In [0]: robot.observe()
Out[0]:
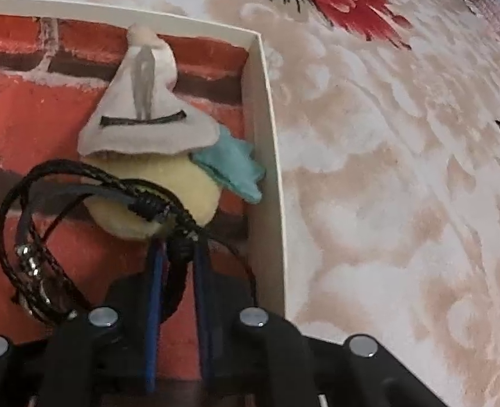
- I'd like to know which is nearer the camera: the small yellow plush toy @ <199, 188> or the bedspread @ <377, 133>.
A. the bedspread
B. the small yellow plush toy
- B. the small yellow plush toy
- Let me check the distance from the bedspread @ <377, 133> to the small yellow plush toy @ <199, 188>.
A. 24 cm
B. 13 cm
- B. 13 cm
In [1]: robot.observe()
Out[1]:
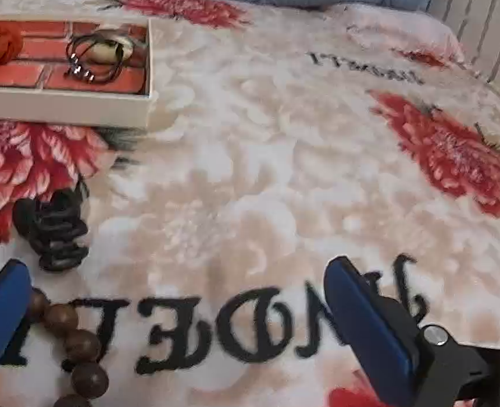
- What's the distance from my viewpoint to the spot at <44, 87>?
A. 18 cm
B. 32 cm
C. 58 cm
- B. 32 cm
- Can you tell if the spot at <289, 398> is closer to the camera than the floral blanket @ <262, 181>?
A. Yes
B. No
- A. Yes
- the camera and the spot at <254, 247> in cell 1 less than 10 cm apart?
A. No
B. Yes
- A. No
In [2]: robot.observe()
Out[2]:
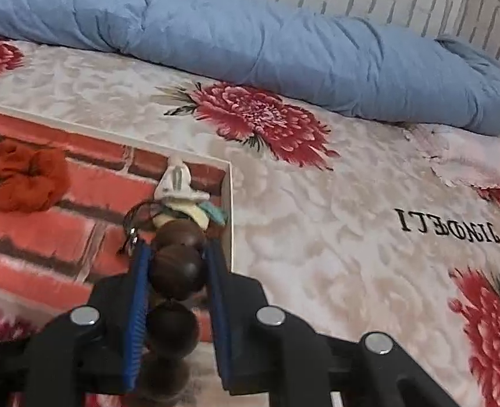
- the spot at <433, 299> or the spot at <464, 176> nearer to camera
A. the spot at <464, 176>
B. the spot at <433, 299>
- B. the spot at <433, 299>
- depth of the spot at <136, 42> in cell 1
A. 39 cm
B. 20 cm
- A. 39 cm
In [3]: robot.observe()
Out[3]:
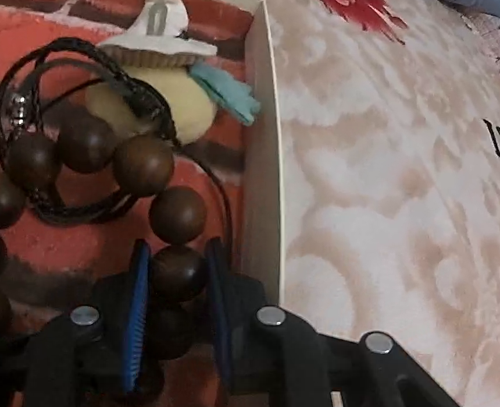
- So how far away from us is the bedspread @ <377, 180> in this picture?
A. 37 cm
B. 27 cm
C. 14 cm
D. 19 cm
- D. 19 cm
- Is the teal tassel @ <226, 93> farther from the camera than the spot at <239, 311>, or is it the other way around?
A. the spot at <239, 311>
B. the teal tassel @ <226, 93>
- B. the teal tassel @ <226, 93>
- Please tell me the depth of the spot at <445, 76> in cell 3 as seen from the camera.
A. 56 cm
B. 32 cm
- B. 32 cm
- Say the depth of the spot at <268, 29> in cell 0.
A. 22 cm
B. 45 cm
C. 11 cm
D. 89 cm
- A. 22 cm
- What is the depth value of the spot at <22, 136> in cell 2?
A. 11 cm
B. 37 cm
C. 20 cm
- B. 37 cm
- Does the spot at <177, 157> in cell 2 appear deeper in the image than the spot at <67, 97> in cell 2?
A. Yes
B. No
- B. No
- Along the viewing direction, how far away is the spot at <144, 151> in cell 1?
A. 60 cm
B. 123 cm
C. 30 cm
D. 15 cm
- C. 30 cm
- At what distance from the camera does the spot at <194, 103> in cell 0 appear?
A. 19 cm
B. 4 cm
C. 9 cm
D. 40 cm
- A. 19 cm
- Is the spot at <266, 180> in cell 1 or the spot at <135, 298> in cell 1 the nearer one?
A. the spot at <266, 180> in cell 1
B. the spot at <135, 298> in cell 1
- B. the spot at <135, 298> in cell 1
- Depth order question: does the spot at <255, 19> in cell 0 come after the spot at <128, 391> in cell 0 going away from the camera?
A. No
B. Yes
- B. Yes
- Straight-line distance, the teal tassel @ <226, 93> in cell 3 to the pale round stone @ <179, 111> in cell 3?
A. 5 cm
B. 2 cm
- B. 2 cm
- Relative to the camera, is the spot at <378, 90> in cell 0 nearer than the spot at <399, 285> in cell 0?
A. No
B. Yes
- A. No
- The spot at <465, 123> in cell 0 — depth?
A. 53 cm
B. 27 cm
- B. 27 cm
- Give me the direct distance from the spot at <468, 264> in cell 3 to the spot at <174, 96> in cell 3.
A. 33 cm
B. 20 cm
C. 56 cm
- B. 20 cm
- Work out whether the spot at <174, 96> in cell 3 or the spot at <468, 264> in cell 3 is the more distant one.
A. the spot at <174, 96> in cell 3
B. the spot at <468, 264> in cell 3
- B. the spot at <468, 264> in cell 3
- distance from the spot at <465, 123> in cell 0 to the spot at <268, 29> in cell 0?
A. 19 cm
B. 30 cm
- A. 19 cm
